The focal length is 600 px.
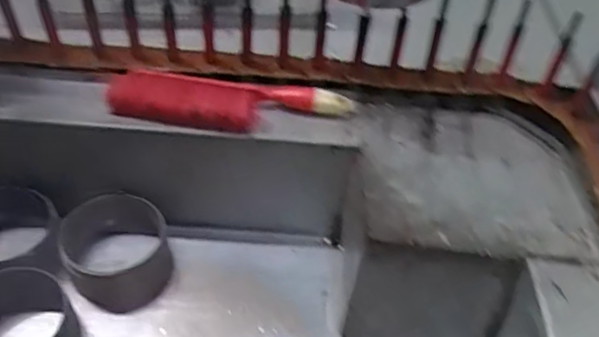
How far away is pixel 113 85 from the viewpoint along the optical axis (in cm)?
81.4

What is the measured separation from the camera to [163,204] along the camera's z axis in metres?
0.874

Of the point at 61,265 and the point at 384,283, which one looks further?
the point at 61,265

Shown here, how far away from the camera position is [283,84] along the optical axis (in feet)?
2.702

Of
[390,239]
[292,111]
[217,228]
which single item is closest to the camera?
[390,239]

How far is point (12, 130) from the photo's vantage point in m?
0.784

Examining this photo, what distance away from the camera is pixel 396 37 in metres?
0.744

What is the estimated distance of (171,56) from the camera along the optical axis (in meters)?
0.840

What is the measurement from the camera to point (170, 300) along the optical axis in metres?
0.808

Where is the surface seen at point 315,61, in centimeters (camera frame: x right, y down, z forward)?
(2.2, -14.5, 81.1)

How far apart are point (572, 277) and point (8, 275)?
0.667 m

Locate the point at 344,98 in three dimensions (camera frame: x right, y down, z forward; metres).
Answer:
(0.060, -0.094, 0.795)

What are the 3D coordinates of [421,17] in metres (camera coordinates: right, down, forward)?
(0.147, -0.182, 0.722)

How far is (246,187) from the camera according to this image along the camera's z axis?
846mm

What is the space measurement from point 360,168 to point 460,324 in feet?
0.735

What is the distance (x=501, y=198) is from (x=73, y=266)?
53.9 cm

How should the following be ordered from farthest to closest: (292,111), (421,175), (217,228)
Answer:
1. (217,228)
2. (292,111)
3. (421,175)

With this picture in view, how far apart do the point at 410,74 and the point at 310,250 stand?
290mm

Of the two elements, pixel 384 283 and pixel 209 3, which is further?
pixel 209 3

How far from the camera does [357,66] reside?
2.649 ft

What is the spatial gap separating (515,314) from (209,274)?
1.335 ft

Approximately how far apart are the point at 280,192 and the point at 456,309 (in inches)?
11.39

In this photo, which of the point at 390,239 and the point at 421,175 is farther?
the point at 421,175
